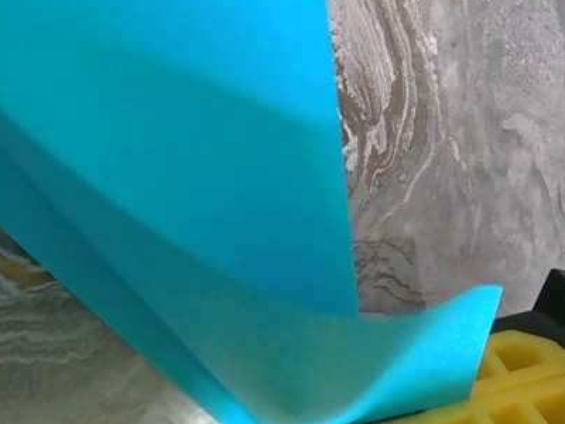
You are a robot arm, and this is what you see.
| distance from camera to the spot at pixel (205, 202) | 4in |
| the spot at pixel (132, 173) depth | 3in |
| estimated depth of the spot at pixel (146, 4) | 3in |
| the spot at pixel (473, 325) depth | 4in |
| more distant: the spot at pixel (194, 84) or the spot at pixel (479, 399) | the spot at pixel (479, 399) |
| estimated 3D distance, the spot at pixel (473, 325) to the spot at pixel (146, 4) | 3in |
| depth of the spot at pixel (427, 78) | 6in |
